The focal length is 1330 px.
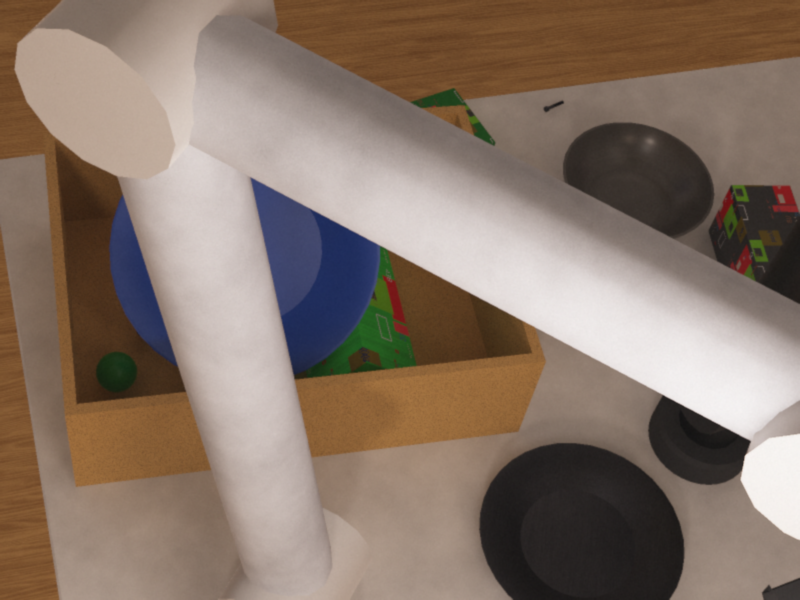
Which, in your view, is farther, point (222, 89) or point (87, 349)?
point (87, 349)

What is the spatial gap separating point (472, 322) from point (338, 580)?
405 millimetres

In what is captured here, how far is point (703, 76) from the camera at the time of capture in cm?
154.3

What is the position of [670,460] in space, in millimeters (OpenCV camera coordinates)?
(247, 146, 1213)

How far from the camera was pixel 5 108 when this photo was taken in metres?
2.423

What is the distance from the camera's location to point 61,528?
112.0cm

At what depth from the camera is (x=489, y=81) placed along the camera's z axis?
2620 mm

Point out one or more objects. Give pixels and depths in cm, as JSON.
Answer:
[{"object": "plate", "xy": [580, 528], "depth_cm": 117.6}]

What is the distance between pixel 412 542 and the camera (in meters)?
1.153

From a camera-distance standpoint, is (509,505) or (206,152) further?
(509,505)

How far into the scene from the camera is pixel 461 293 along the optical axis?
1312 millimetres

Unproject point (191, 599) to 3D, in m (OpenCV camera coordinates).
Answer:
(-0.172, 0.247, 1.098)

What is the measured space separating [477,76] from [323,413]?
5.263 feet

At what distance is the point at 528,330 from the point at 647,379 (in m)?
0.575

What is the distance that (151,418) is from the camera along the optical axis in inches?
42.40

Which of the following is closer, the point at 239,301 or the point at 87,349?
the point at 239,301

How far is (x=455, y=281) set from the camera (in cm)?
58.6
